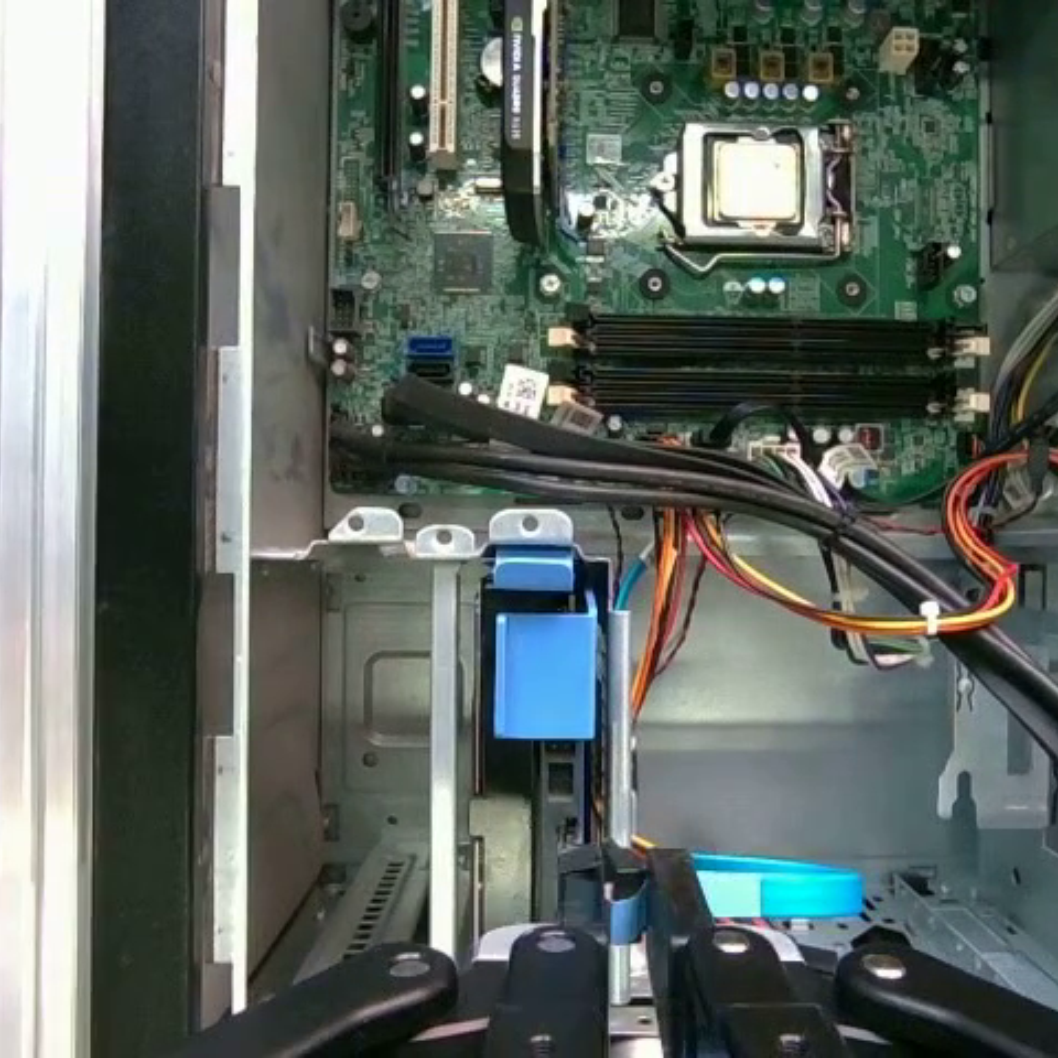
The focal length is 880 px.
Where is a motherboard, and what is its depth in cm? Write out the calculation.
Pixel: (627, 219)
Edge pixels: (333, 251), (979, 251)
Span in the image = 979 − 333 = 646 px
Physical span ≈ 24.4 cm
Depth = focal length × physical span ÷ span in the image = 880 × 24.4 ÷ 646 = 33.2 cm
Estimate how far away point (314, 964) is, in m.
0.23
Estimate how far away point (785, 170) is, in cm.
32.4
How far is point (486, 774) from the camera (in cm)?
18.5
